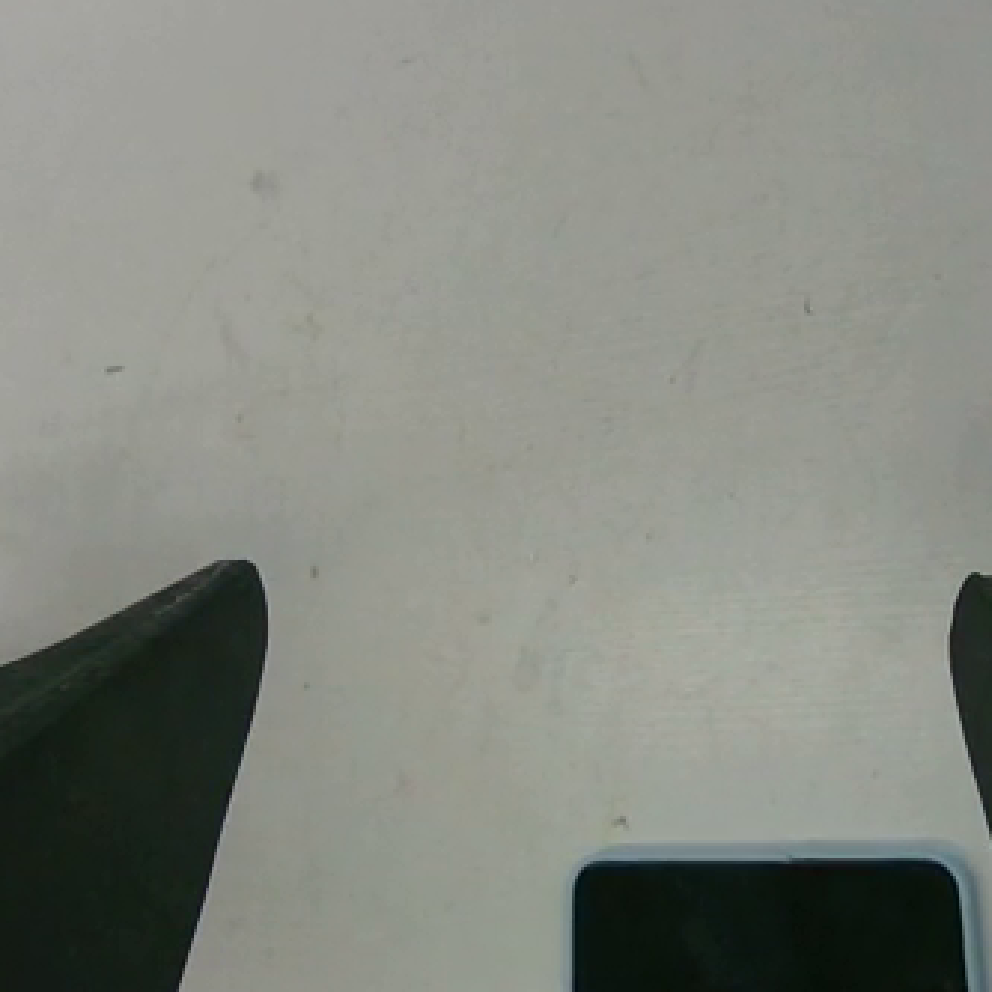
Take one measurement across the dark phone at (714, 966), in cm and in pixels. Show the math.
Physical size ≈ 14.6 cm
Edges: (573, 966), (966, 966)
Size in the image = 966 - 573 = 393 px
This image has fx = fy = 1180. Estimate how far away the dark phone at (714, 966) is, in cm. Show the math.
Distance from the camera = focal length × physical size / size in the image = 1180 × 14.6 / 393 = 43.8 cm
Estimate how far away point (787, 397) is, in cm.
48.8
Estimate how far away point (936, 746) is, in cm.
42.8
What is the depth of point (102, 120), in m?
0.696
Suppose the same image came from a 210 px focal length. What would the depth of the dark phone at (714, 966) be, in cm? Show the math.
Distance from the camera = focal length × physical size / size in the image = 210 × 14.6 / 393 = 7.8 cm
